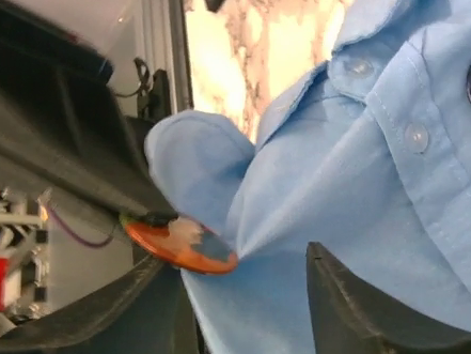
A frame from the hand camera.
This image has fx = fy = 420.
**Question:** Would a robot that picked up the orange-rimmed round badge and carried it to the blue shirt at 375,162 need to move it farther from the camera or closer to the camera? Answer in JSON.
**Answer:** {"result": "farther"}

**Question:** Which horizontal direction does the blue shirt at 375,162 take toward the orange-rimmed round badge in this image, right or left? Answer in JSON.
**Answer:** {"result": "left"}

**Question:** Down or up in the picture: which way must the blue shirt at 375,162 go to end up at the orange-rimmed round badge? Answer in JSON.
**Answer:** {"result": "down"}

